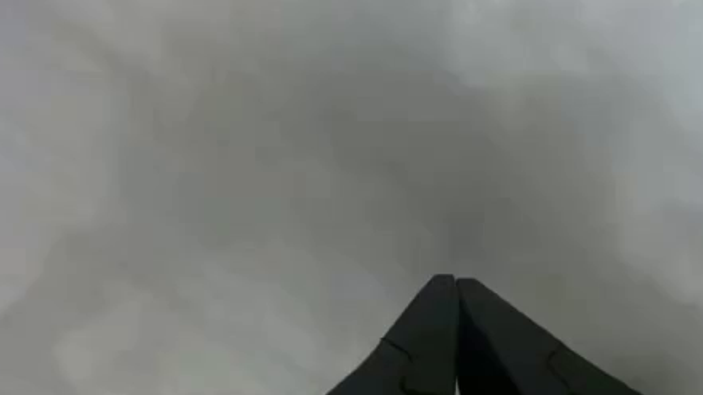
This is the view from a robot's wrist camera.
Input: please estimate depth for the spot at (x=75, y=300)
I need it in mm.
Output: 125 millimetres
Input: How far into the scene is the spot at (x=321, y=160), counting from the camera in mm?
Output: 112 millimetres
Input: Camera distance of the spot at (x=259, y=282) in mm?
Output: 122 millimetres
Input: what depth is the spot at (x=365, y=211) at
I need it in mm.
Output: 116 millimetres
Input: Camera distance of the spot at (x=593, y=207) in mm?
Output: 114 millimetres
